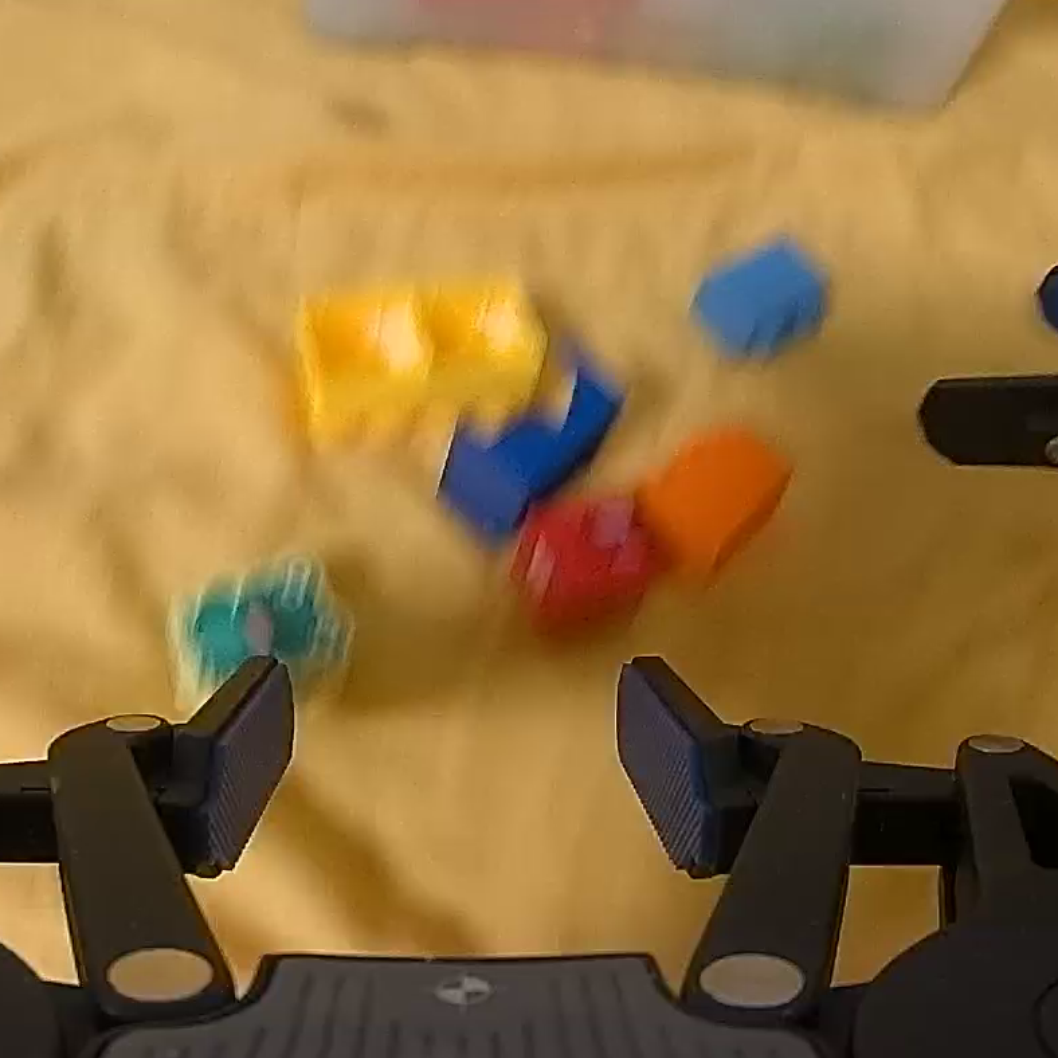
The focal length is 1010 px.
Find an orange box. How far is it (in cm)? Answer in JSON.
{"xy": [725, 477], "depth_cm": 19.7}
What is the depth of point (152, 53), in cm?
26.7
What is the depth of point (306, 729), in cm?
17.2
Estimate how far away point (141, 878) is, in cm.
7.1
